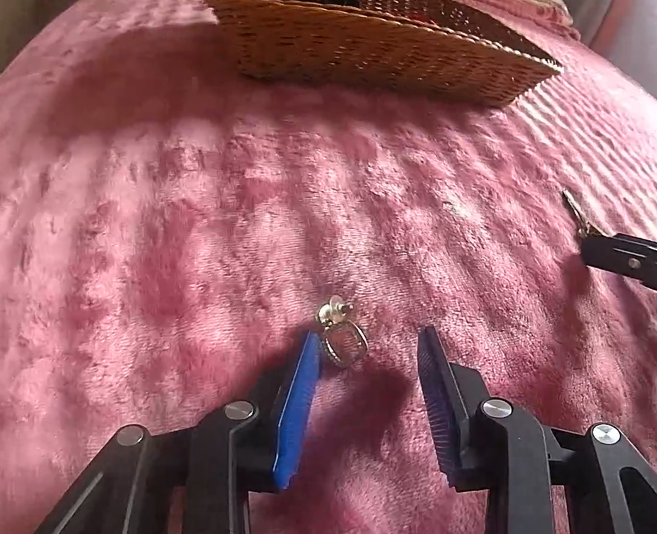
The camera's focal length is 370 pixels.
The camera's distance to the small silver earring seen at <341, 335> comes out to 0.126 meters.
The distance of the pink plush blanket seen at <190, 212> from the small silver earring seen at <341, 335> is about 0.081 meters.
The photo places the pink plush blanket seen at <190, 212> at a depth of 0.147 meters.
Seen from the camera, the woven wicker basket seen at <370, 39> lies at a depth of 0.198 meters.
